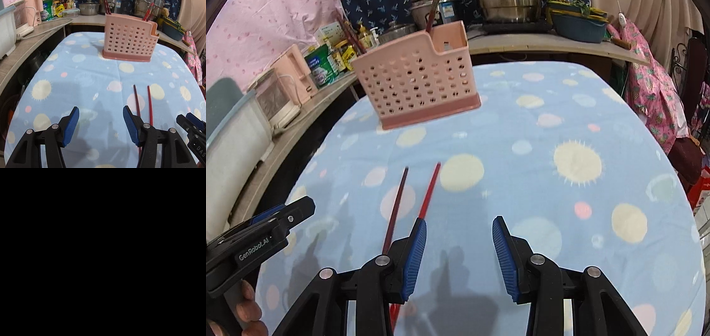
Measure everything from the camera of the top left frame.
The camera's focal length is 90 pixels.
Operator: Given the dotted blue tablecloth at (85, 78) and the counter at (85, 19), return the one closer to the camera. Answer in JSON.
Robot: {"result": "dotted blue tablecloth"}
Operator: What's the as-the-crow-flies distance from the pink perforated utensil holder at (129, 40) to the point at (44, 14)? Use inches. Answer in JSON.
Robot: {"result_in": 27.6}
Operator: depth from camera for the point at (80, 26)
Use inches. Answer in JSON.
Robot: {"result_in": 20.6}
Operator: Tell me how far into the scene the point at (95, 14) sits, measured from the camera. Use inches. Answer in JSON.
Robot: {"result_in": 26.4}
